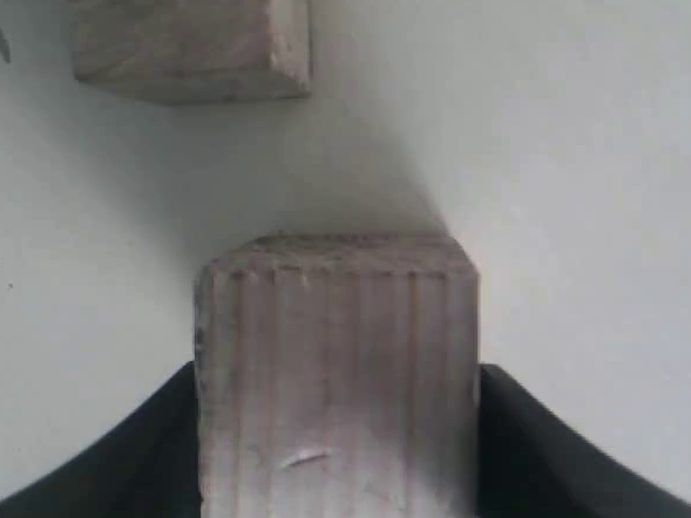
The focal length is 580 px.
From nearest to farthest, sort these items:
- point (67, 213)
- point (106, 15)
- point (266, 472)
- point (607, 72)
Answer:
point (266, 472)
point (106, 15)
point (607, 72)
point (67, 213)

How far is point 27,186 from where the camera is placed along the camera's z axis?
15.7 cm

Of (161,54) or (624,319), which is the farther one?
(624,319)

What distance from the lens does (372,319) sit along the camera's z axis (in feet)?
0.293

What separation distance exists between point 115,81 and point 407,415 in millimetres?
80

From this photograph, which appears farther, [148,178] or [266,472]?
[148,178]

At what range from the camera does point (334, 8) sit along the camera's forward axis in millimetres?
141

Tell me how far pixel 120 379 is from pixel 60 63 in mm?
87

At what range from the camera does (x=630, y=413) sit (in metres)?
0.149

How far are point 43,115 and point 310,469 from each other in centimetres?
12.1

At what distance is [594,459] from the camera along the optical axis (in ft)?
0.252

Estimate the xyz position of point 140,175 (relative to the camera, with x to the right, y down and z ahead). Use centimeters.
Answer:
(-5.5, -2.2, 15.3)

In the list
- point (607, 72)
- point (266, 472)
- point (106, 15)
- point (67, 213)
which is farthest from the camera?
point (67, 213)

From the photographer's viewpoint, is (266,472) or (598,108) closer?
(266,472)

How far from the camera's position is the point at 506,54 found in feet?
0.452

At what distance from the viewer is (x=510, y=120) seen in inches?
5.51

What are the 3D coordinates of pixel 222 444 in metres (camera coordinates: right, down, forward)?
(-0.018, 0.027, 0.085)

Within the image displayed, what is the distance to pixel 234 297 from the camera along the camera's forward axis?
0.090 m

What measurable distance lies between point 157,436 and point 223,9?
0.074 m

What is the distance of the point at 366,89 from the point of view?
0.143m

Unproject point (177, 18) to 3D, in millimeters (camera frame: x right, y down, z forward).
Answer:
(-31, -44, 105)

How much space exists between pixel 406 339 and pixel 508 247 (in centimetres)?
6.6

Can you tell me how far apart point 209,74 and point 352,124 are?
4.7 centimetres
